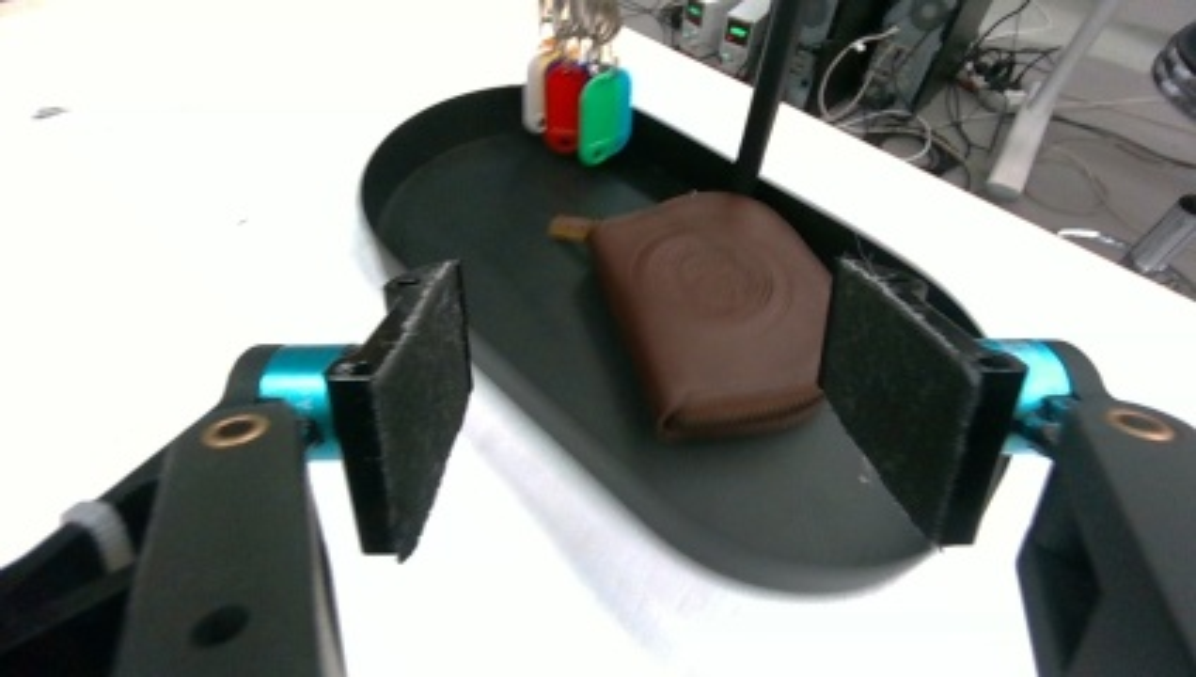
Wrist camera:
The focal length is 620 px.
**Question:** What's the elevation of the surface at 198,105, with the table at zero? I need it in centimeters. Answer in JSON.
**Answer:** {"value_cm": 0.0}

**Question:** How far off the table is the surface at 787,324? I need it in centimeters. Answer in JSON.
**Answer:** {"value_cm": 3.1}

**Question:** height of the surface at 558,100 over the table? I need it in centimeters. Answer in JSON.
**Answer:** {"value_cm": 3.9}

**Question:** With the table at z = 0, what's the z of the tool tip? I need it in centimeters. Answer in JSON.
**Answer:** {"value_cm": 11.3}

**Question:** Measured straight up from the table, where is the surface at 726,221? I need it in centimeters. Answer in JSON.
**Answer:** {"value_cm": 3.2}

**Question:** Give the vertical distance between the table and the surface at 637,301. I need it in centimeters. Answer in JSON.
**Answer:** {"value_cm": 2.8}

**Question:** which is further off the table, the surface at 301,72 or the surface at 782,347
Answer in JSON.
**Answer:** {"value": "surface at 782,347"}

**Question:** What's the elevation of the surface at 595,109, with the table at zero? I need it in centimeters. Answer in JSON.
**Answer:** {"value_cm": 4.3}

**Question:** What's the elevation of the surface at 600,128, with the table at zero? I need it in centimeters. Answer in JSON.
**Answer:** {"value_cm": 3.3}

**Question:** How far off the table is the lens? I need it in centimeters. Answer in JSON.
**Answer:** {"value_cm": 20.5}

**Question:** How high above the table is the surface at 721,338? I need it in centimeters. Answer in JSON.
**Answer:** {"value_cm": 3.0}

